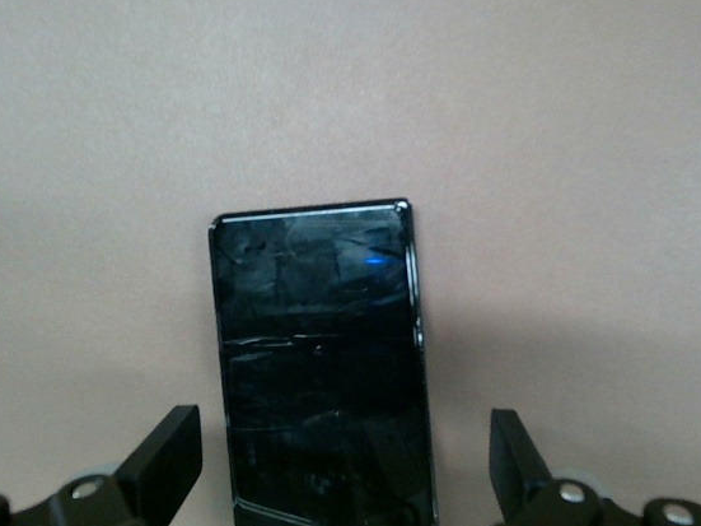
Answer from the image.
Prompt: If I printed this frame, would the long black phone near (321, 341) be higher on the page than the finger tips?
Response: Yes.

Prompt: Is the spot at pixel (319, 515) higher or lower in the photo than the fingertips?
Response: Lower.

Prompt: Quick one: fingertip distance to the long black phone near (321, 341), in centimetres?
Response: Roughly 2.8 centimetres.

